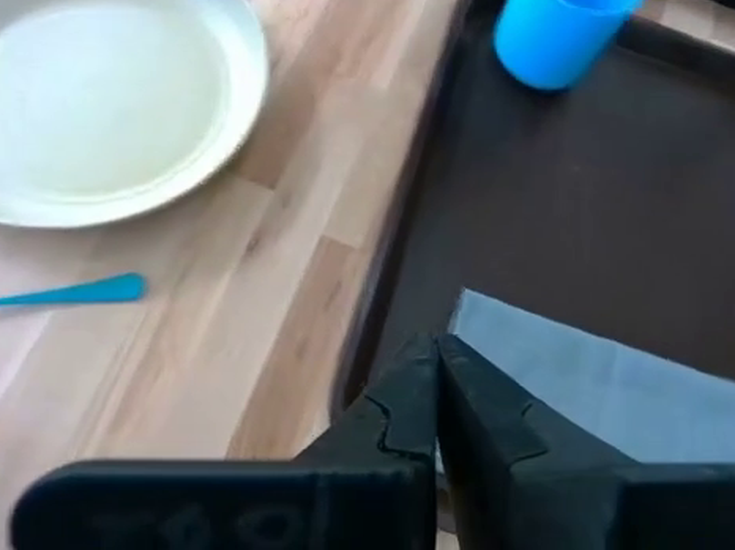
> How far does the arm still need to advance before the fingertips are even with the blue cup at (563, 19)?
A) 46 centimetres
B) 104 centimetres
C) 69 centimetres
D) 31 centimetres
D)
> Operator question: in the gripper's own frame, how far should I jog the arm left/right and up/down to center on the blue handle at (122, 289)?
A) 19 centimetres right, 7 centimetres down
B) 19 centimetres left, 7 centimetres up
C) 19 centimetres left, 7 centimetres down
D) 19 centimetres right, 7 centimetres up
C)
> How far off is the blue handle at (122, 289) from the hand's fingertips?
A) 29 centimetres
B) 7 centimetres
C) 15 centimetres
A)
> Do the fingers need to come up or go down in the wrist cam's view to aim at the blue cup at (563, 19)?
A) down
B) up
B)
